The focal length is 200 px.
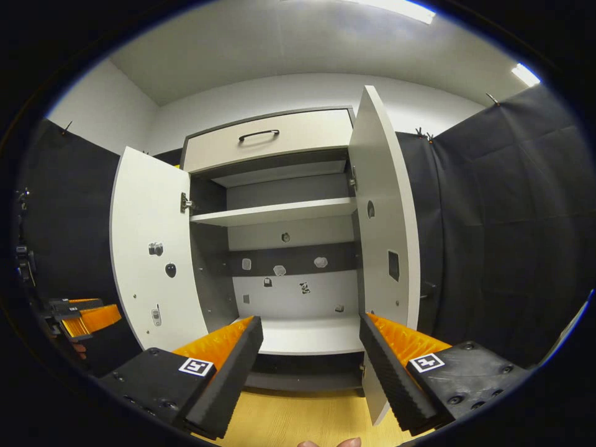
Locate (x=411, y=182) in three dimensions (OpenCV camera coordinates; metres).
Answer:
(0.334, -0.142, 0.510)

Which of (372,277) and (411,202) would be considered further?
(372,277)

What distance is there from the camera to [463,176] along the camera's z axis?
41.0 centimetres

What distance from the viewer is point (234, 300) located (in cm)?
36.3

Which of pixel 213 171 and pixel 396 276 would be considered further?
pixel 213 171

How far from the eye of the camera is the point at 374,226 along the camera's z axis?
0.493 feet

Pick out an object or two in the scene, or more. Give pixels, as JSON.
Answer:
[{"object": "floor", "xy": [294, 428]}]

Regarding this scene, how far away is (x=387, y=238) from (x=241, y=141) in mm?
227

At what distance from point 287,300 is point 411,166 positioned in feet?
1.809

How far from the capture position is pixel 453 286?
419 mm

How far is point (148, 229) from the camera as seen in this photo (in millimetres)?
169

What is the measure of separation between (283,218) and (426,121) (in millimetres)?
758

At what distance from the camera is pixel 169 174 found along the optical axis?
0.205 m

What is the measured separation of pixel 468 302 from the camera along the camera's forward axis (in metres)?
0.351

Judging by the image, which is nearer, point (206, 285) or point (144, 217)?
point (144, 217)

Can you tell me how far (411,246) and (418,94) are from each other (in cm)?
105.8

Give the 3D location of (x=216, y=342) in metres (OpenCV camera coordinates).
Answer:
(-0.048, 0.077, 0.088)

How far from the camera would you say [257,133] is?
0.769 feet
